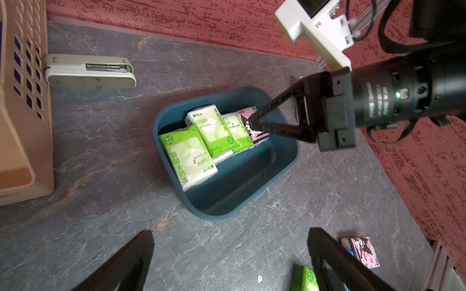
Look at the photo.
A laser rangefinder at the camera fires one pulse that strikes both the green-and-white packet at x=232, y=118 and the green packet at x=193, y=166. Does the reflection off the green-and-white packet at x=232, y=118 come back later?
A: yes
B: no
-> A
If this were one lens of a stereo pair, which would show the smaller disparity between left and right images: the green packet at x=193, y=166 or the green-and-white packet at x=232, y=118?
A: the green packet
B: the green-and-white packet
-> B
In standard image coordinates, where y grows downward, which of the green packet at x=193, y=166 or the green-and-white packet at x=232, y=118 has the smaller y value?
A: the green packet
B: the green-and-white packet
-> B
